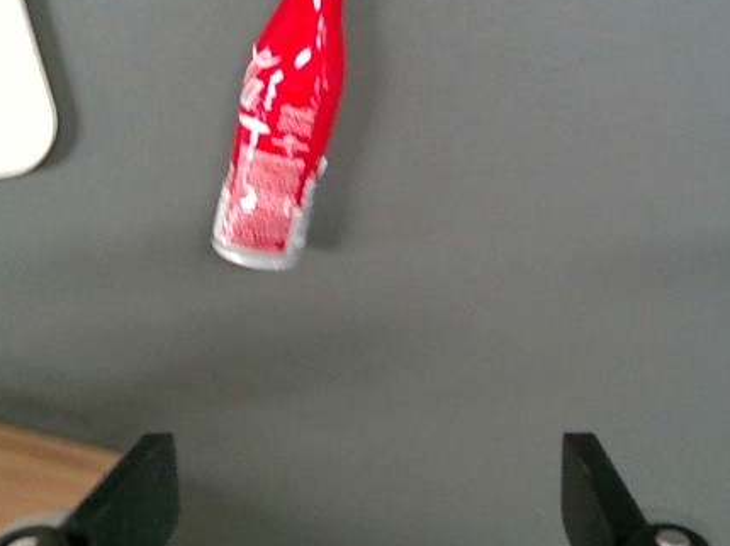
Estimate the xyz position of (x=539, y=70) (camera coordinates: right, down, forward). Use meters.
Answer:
(0.100, -0.117, 0.363)

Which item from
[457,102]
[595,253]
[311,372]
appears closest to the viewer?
[457,102]

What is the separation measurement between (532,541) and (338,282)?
0.766 ft

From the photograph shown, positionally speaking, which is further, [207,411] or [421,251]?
[207,411]

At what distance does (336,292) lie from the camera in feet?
1.358

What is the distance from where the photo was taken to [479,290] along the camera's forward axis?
408 millimetres

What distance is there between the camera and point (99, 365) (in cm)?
43.8

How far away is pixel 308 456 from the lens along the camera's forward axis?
1.487 feet

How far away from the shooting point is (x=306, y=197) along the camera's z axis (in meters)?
0.358

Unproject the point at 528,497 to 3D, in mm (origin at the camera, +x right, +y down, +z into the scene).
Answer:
(113, 154, 456)

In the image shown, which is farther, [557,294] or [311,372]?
[311,372]

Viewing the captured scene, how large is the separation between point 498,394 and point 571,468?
304 mm

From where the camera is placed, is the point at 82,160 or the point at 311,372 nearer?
the point at 82,160

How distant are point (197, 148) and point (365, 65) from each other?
0.364 ft

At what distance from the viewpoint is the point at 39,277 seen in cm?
42.0

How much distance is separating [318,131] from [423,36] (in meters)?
0.085

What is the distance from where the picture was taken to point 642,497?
45.1 centimetres

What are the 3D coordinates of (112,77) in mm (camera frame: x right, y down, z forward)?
(-145, -113, 377)

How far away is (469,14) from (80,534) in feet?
1.068

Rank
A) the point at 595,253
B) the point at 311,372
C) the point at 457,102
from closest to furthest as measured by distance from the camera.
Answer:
the point at 457,102
the point at 595,253
the point at 311,372

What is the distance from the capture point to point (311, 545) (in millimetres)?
476

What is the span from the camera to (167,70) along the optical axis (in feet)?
1.229

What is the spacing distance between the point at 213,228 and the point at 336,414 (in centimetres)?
14.7
